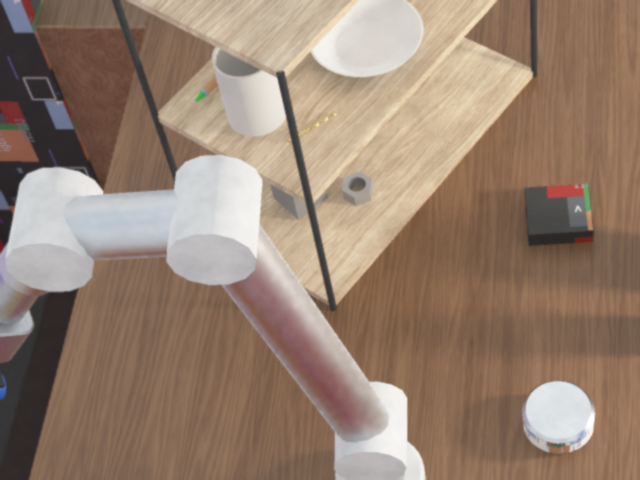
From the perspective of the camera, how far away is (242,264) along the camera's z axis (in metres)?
1.291

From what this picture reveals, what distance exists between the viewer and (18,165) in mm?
2968

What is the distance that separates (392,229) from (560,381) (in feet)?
1.075

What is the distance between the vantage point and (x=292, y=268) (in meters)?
1.928

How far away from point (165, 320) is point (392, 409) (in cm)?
42.5

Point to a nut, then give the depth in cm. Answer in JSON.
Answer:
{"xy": [356, 182], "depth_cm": 198.6}

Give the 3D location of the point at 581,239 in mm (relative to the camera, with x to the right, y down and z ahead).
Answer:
(341, -1, 1900)

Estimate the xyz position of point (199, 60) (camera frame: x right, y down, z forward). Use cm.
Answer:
(-18.1, -26.9, 218.4)

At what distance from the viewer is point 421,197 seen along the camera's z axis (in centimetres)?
196.8

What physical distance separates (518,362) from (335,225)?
31.9 centimetres

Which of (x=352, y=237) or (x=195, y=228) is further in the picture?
(x=352, y=237)

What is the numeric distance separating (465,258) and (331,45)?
0.332m

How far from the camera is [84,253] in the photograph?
52.50 inches

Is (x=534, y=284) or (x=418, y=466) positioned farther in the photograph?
(x=534, y=284)

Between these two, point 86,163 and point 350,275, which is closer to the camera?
point 350,275

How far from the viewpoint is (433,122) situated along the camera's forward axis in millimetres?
2041

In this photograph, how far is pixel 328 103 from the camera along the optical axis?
5.875 ft

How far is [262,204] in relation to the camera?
199.6 cm

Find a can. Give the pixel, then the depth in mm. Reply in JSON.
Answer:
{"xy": [558, 416], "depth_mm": 1726}
